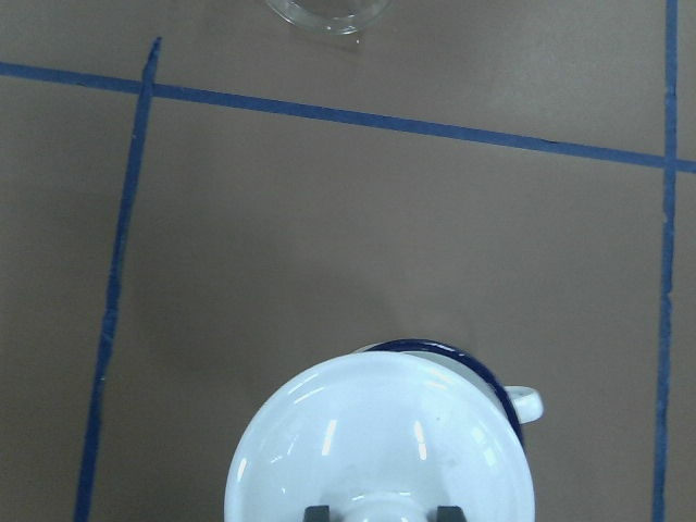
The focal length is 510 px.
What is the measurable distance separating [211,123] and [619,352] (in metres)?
0.34

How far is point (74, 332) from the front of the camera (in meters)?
0.35

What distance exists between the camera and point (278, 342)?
352 mm

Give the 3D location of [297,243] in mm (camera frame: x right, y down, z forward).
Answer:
(-36, -15, 360)

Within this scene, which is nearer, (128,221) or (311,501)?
(311,501)

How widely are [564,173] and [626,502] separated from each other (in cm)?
23.9

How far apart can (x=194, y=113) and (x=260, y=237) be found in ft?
0.34

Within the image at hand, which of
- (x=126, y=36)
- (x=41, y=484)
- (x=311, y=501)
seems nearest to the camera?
(x=311, y=501)

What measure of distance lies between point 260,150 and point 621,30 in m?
0.29

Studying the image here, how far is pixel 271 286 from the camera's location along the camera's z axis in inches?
14.03

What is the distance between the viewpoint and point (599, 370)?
1.185ft

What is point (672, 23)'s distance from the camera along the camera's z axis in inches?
15.49

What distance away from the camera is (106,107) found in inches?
14.32

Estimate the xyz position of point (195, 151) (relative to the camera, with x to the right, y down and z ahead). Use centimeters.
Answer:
(-11.0, -8.1, 36.4)

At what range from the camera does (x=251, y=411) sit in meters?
0.35

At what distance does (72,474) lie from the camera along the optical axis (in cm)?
33.6

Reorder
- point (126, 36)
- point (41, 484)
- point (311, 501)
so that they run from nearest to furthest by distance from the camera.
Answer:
point (311, 501), point (41, 484), point (126, 36)

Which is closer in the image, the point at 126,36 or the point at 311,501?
the point at 311,501

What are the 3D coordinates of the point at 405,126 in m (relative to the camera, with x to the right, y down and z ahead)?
(0.042, -0.101, 0.373)

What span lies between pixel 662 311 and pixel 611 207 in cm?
8.5

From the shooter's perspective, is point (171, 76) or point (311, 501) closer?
point (311, 501)

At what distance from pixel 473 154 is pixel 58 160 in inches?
11.76

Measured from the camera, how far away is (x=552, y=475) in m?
0.35
